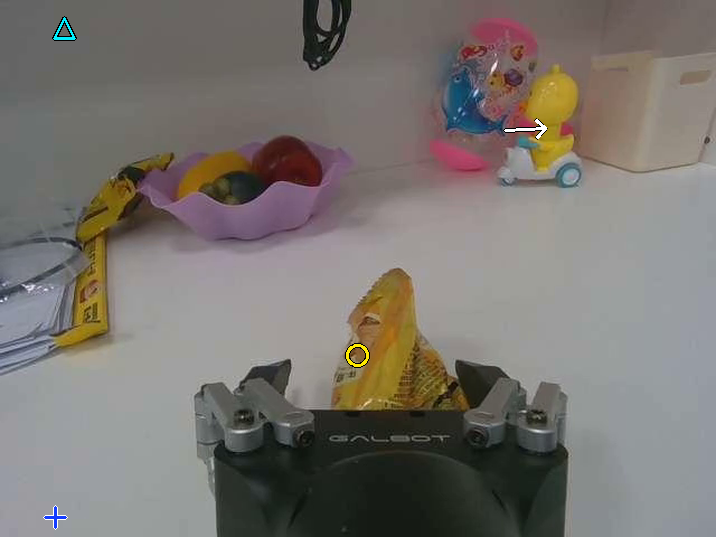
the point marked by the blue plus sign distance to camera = 0.184 metres
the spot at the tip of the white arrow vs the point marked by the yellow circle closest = The point marked by the yellow circle
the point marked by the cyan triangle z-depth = 0.450 metres
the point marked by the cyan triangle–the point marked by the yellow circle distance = 0.487 metres
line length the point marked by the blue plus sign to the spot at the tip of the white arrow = 0.509 metres
